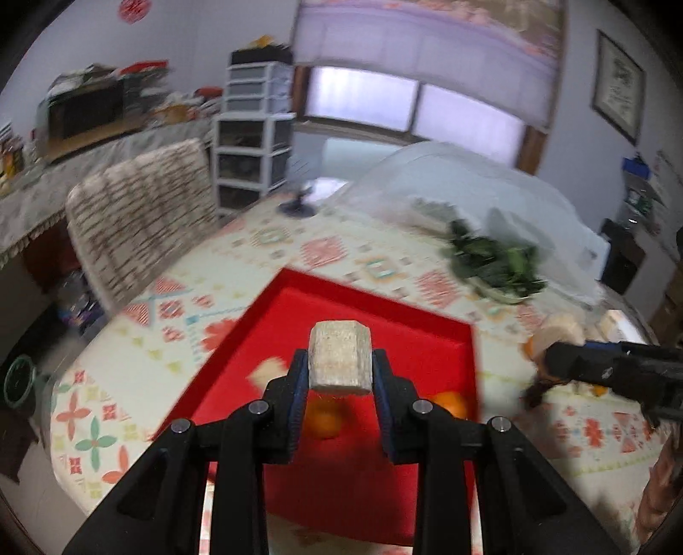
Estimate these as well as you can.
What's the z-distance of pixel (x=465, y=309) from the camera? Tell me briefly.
From the viewpoint of this photo, pixel (x=465, y=309) is 34.7 cm away.

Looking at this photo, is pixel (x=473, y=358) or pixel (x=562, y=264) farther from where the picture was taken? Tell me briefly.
Comparing how far pixel (x=473, y=358) and pixel (x=562, y=264) are from the camera, the farther is pixel (x=562, y=264).

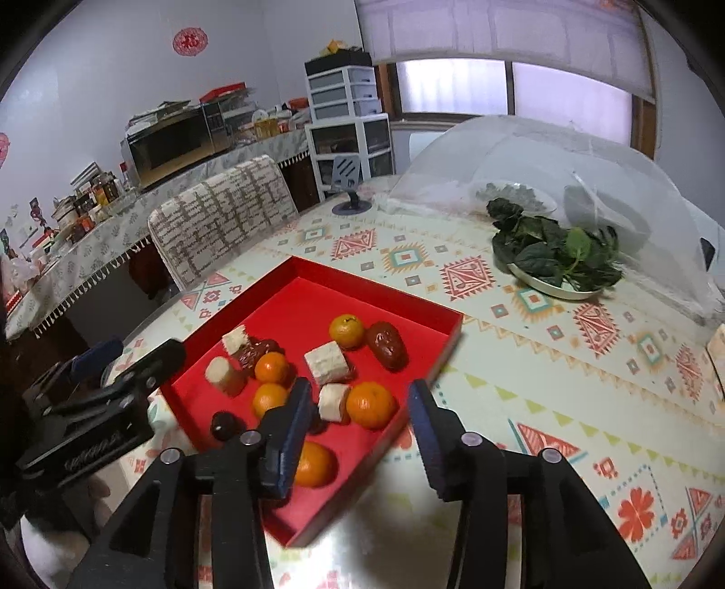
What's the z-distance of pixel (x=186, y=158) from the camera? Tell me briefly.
From the viewpoint of this photo, pixel (x=186, y=158) is 95.7 cm away.

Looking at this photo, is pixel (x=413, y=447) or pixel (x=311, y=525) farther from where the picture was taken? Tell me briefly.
Comparing how far pixel (x=413, y=447) and pixel (x=311, y=525) are from the camera, the farther is pixel (x=413, y=447).

